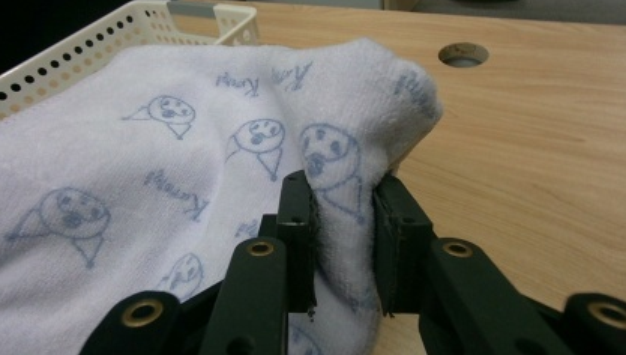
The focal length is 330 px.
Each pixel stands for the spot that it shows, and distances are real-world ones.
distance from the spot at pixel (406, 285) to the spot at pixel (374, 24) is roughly 41.5 centimetres
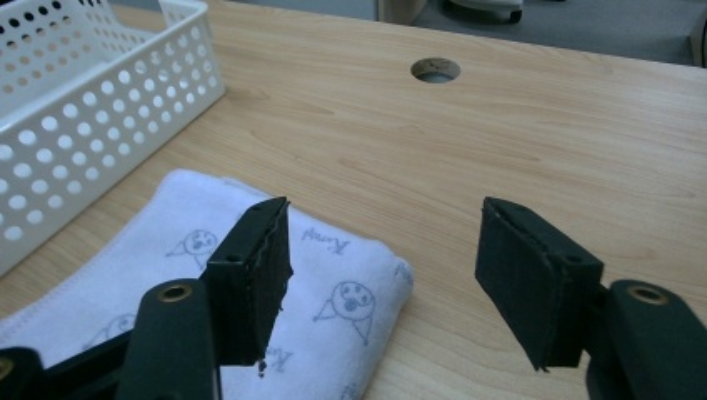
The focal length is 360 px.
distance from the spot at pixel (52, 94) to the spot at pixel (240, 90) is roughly 21.2 centimetres
